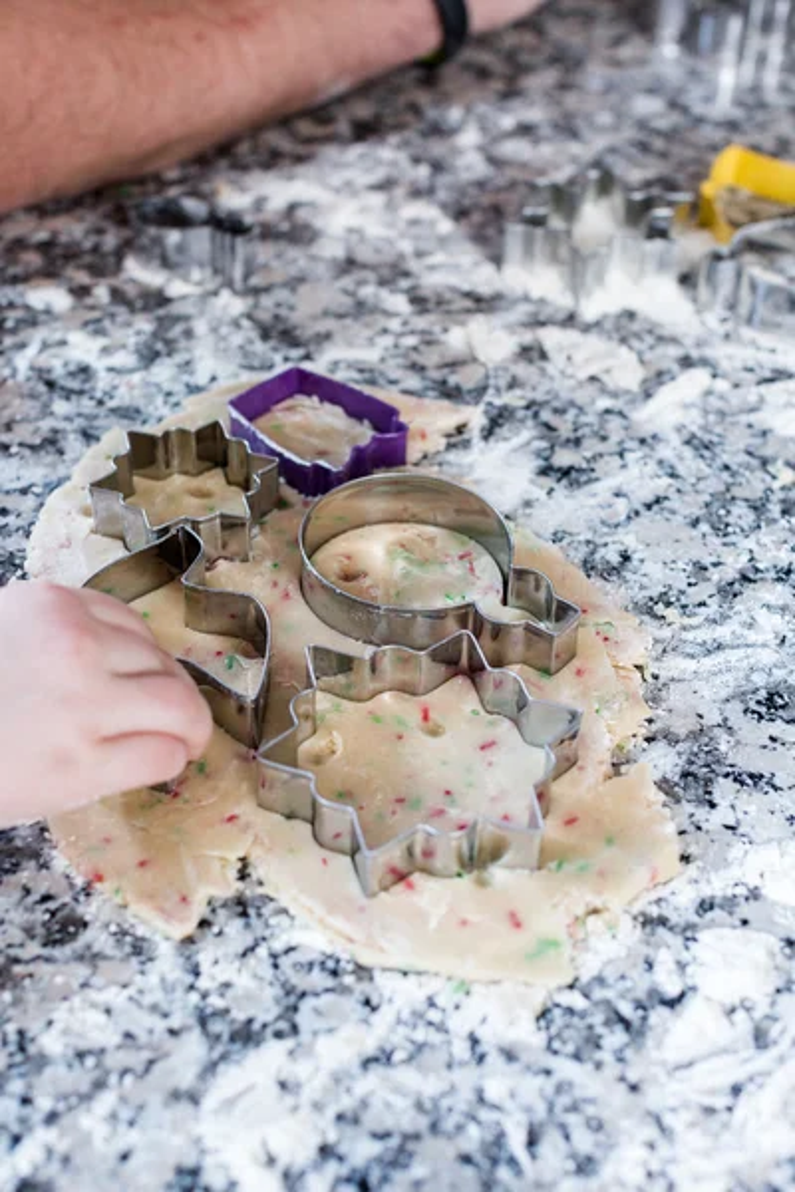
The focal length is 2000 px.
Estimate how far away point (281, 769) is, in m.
0.55
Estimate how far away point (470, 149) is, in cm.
92.3
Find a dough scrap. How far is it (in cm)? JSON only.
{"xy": [285, 851], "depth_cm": 55.1}
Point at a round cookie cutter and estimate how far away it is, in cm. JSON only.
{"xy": [436, 622], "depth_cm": 59.6}
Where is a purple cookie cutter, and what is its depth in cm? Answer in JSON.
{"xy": [334, 396], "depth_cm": 71.9}
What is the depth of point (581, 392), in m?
0.75
